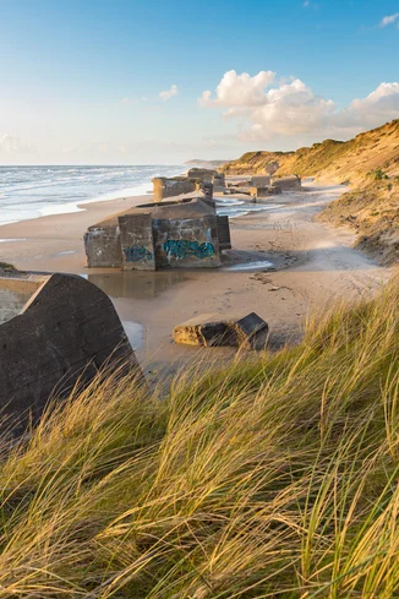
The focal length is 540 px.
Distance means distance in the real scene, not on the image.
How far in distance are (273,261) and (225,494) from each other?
1023cm

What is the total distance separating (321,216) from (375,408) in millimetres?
17485

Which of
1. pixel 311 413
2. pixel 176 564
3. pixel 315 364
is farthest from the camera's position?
pixel 315 364

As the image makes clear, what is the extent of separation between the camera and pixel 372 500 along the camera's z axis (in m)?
2.13

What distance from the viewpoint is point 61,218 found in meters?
21.1

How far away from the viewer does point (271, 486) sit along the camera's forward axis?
2.33 meters

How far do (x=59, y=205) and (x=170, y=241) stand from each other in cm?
1749

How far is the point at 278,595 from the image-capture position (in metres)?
1.70

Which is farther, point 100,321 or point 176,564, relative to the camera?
point 100,321

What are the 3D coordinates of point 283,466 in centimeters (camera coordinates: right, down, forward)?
(36, 72, 233)

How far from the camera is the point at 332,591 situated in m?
1.40

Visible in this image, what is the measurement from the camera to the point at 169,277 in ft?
36.9

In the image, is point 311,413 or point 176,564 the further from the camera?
point 311,413

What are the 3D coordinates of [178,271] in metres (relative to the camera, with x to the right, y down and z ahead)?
(-0.47, -0.62, 11.80)

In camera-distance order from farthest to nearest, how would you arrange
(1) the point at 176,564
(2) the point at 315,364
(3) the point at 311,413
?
(2) the point at 315,364, (3) the point at 311,413, (1) the point at 176,564

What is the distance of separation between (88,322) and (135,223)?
7.29 meters

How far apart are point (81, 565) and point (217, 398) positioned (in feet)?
4.83

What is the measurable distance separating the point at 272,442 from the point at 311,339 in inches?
90.2

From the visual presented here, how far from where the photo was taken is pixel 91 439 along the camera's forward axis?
309 cm

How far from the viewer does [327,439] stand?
2757 mm

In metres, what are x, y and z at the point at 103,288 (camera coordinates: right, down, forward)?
(-1.82, -0.21, 10.18)

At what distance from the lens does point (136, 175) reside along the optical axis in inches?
2983

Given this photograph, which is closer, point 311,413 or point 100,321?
point 311,413
